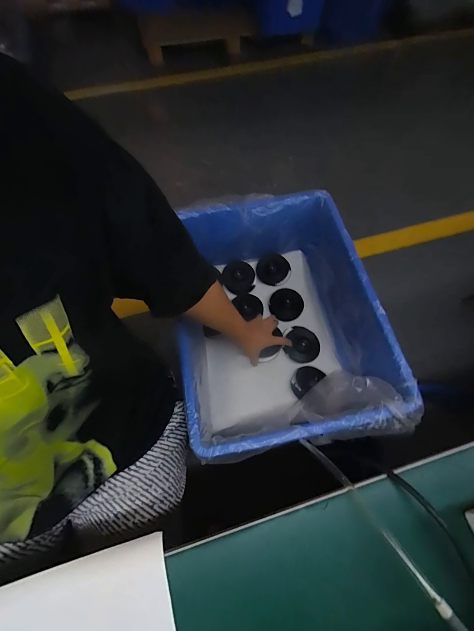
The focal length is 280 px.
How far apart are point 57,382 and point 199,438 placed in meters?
0.268

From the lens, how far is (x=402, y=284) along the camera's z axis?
1.327 m

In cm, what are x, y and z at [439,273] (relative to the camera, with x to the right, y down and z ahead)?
(90.1, -18.6, 126.0)

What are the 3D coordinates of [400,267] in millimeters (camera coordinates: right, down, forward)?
(754, -223, 1312)

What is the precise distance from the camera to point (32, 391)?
25.9 centimetres

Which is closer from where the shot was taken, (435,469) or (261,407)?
(435,469)

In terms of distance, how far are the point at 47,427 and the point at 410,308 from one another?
1.447 meters

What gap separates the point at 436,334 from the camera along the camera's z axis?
1292mm

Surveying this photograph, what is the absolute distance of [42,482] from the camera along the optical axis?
0.353m

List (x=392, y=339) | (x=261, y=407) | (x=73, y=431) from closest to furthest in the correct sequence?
(x=73, y=431) → (x=392, y=339) → (x=261, y=407)

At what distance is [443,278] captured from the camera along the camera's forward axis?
1254 mm

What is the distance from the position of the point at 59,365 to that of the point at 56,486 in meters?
0.245

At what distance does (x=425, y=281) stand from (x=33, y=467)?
1485mm

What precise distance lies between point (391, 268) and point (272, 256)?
2.557ft

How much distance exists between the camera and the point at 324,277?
792 mm

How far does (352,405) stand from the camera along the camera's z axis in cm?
54.3

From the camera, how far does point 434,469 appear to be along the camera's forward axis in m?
0.318

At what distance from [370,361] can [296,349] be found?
199 mm

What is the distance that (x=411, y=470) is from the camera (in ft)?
1.028

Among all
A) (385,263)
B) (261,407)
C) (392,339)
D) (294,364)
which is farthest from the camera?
(385,263)

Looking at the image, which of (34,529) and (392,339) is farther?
(392,339)

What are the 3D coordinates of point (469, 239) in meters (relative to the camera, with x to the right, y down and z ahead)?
(1.048, -0.343, 1.281)
